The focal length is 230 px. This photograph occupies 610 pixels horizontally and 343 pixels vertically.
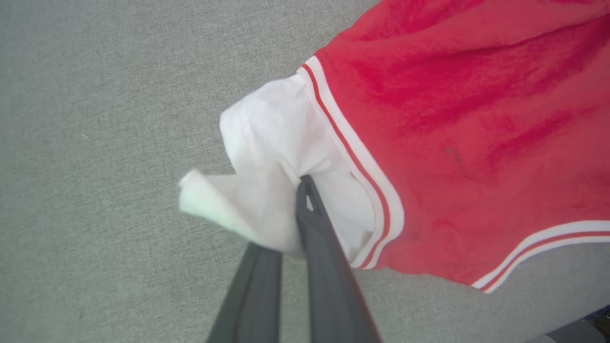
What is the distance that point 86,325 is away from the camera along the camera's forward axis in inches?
5.92

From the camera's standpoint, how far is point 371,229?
143mm

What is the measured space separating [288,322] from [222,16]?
0.23m

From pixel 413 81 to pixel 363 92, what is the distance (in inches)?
1.44

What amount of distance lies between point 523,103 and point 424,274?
14.1 centimetres

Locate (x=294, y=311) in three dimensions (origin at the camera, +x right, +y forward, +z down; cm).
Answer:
(-0.7, 15.2, 9.9)

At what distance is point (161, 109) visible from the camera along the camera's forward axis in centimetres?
17.1

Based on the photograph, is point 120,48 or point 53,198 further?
point 120,48

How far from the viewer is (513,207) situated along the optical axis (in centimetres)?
15.5

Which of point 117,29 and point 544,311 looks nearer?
point 544,311

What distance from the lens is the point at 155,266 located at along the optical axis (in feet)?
0.51

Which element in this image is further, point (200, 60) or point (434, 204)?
point (200, 60)

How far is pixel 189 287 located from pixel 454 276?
0.585 feet

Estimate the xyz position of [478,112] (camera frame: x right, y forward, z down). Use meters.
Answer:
(0.122, 0.161, -0.036)

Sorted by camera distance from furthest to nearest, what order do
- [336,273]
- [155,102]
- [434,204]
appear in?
1. [155,102]
2. [434,204]
3. [336,273]

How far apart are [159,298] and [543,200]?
10.85 inches

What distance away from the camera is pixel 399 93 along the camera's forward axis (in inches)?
6.38

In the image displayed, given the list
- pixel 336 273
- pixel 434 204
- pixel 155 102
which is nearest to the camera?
pixel 336 273

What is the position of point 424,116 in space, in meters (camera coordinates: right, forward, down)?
(0.083, 0.161, -0.032)

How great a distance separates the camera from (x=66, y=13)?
20.0cm

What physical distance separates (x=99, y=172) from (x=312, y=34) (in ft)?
0.62

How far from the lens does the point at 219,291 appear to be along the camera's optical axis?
0.501ft

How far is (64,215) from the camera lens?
16.1cm
